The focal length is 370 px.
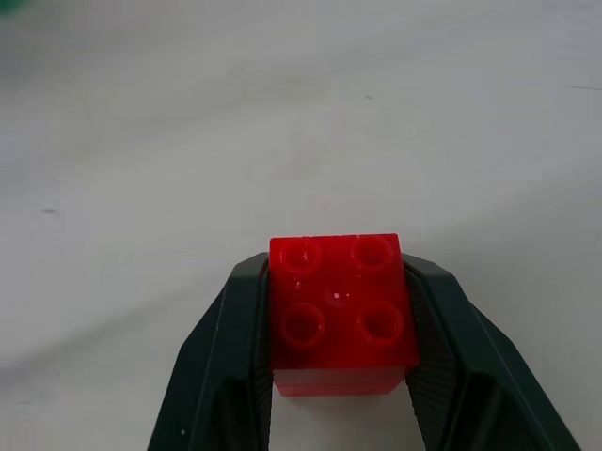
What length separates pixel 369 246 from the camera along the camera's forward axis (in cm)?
8.4

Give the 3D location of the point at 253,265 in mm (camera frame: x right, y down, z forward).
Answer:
(-10, 9, 83)

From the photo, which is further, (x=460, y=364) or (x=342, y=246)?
(x=342, y=246)

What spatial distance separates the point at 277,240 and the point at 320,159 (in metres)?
0.072

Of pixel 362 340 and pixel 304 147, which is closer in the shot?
pixel 362 340

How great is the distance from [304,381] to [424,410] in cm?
2.6

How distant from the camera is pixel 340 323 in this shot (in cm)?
7.6

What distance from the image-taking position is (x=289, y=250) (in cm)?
8.4

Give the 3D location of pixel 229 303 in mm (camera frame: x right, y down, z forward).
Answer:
(-13, 14, 69)

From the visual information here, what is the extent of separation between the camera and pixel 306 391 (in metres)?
0.093

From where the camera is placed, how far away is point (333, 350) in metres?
0.073

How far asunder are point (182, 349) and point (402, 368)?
42 mm

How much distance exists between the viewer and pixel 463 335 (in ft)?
0.206

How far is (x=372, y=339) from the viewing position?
2.86 inches

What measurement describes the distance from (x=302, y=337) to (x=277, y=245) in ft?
0.070

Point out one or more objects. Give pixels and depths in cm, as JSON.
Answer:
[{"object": "red cube", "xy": [339, 310], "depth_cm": 7.7}]

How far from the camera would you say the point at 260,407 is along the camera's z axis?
63mm
